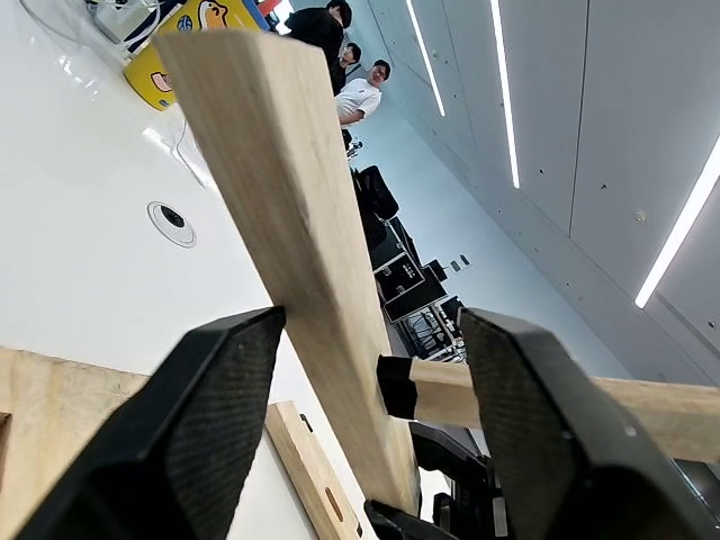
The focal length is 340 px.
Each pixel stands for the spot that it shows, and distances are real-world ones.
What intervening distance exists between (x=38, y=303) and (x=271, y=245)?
0.21m

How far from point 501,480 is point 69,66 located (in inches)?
21.47

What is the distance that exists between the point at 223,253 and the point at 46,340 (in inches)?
9.82

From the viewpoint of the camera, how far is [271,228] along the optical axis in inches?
3.24

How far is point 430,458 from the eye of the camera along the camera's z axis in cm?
19.9

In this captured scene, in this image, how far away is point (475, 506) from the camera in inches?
7.41

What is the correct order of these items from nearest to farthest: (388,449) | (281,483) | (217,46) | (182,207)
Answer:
(217,46) < (388,449) < (281,483) < (182,207)

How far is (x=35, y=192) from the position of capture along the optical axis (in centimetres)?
24.3

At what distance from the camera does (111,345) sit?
230 millimetres

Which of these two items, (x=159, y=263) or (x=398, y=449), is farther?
(x=159, y=263)

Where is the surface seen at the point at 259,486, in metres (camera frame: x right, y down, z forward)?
(-0.086, 0.153, 0.271)

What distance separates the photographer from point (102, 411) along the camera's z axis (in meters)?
0.18

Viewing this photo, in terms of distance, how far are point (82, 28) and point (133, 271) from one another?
0.42 m

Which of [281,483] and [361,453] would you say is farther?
[281,483]

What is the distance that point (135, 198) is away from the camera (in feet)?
1.13

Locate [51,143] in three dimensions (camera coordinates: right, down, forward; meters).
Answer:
(-0.266, -0.127, 0.284)

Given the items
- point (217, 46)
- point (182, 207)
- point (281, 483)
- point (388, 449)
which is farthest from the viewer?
point (182, 207)

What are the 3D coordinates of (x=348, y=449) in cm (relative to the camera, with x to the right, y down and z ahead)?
(-0.8, 6.1, 13.4)

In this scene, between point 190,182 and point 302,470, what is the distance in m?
0.40

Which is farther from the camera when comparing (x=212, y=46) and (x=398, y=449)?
(x=398, y=449)

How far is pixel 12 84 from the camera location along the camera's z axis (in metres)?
0.28

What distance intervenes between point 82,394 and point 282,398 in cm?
21.2

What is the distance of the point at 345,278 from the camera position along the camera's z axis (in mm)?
103
